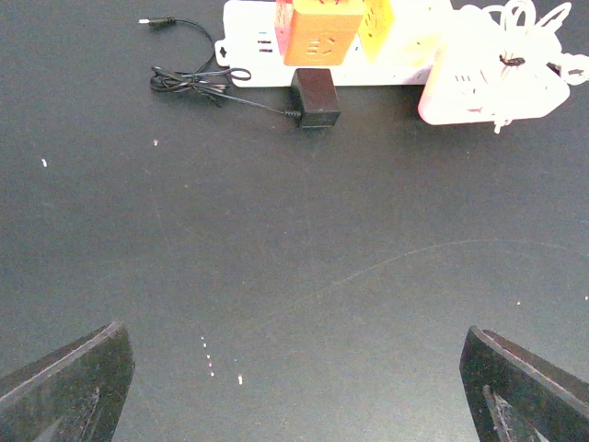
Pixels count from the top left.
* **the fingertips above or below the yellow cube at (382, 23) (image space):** Below
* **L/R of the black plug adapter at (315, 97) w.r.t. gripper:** Right
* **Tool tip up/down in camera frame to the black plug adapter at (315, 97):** Up
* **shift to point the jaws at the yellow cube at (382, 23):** Right: 7.2 centimetres and up: 9.4 centimetres
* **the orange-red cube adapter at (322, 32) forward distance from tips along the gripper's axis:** 26.4 centimetres
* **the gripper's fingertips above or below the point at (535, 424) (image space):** Above
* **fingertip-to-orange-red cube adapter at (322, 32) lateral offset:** Right: 1.8 centimetres
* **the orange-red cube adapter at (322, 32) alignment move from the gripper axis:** Right: 1.8 centimetres and up: 8.5 centimetres
